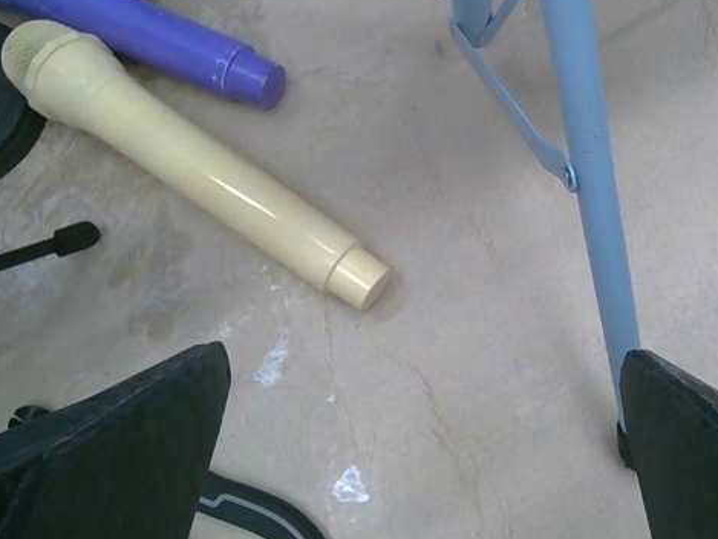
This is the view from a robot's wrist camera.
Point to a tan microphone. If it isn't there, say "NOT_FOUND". column 190, row 167
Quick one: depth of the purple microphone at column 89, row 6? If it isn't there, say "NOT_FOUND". 375mm
